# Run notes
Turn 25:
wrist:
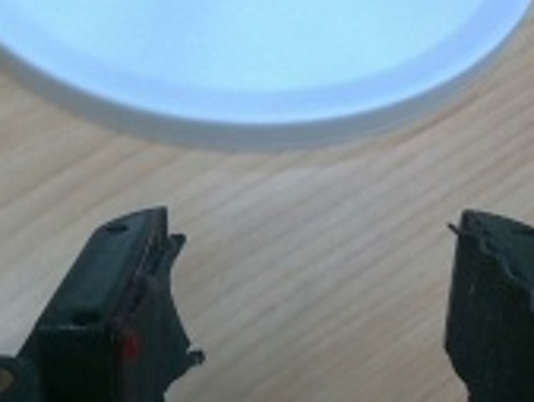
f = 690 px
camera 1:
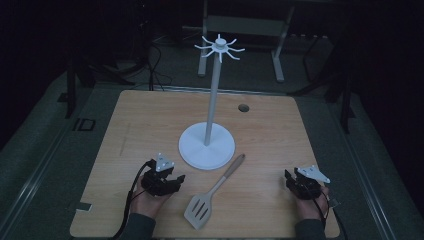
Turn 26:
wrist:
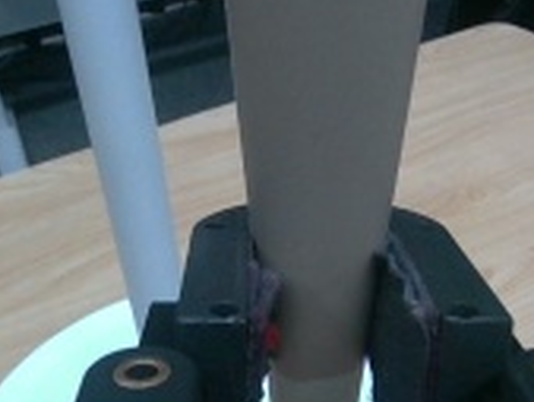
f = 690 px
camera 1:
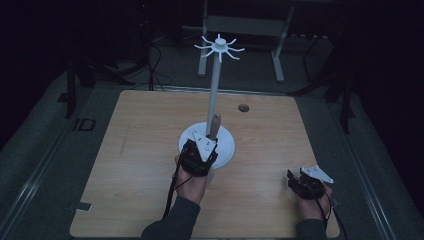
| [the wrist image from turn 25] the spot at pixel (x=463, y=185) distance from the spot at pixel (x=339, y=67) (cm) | 4.9 |
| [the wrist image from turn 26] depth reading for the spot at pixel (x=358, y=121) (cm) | 7.7 |
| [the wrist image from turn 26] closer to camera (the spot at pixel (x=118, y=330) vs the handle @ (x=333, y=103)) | handle @ (x=333, y=103) |
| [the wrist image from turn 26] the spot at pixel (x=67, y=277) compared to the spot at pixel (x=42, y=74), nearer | spot at pixel (x=67, y=277) |
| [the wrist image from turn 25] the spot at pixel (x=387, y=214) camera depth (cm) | 19.3 |
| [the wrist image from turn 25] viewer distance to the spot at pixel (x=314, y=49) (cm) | 20.7 |
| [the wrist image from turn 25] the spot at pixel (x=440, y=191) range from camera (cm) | 19.8 |
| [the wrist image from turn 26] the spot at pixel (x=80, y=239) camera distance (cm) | 42.2 |
